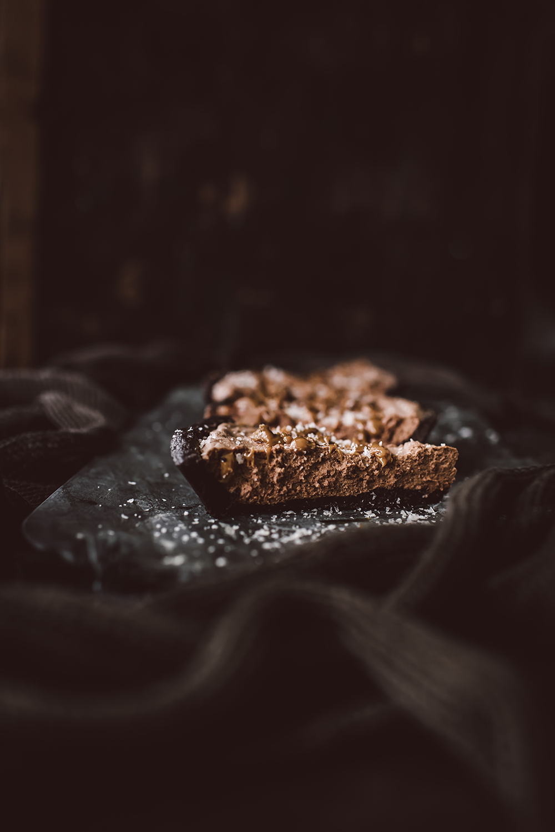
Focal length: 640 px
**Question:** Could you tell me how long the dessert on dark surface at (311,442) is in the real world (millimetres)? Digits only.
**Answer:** 109

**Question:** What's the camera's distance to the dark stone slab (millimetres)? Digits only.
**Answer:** 225

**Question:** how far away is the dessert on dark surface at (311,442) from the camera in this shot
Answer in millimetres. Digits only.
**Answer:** 239

